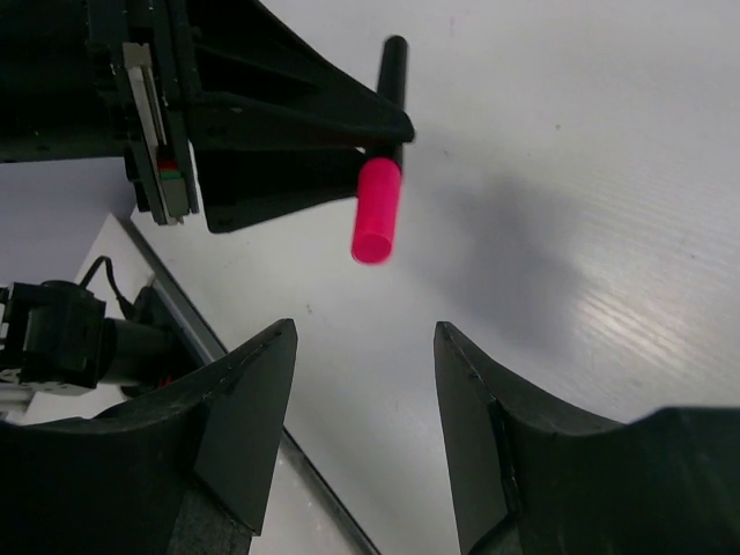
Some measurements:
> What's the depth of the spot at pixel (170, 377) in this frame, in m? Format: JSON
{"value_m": 0.442}
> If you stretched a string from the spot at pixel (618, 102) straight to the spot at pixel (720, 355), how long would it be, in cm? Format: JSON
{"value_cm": 14.8}
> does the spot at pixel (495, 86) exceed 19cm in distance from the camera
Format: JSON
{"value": true}
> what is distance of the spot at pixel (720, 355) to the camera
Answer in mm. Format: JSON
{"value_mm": 201}
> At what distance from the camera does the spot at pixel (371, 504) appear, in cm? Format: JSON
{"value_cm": 28.6}
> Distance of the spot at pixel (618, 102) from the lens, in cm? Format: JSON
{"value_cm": 25.9}
